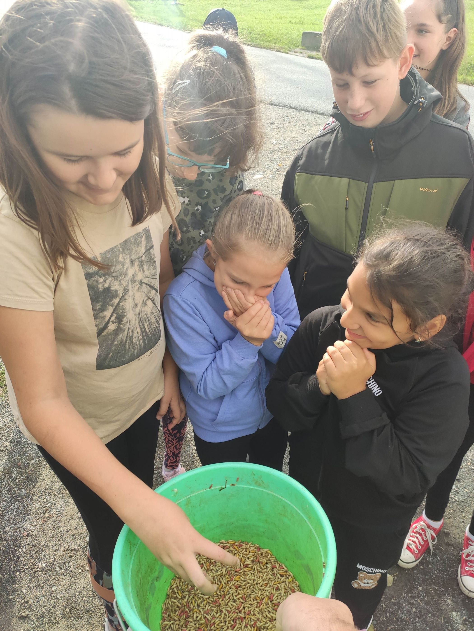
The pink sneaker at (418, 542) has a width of 8.8 cm.
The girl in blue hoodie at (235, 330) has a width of 30.3 cm.
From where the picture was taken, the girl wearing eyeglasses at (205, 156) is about 157.6 cm away.
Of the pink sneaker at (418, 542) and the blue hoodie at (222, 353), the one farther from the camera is the pink sneaker.
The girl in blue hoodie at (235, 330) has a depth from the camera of 157.4 cm.
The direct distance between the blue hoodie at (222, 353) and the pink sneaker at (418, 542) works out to 86.4 cm.
